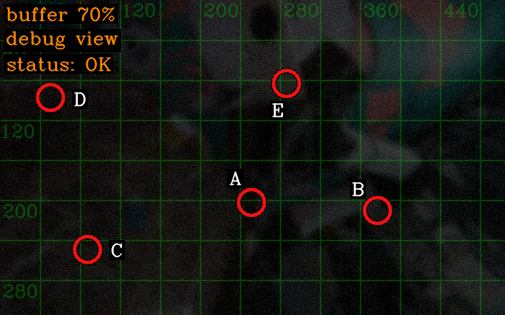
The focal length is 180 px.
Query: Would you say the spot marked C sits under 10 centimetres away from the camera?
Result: No
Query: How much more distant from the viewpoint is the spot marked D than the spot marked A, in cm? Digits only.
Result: 23.8
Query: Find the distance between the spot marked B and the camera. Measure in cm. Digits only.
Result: 38.6
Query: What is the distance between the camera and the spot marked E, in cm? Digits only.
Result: 15.7
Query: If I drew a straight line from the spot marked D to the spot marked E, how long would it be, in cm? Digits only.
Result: 45.0
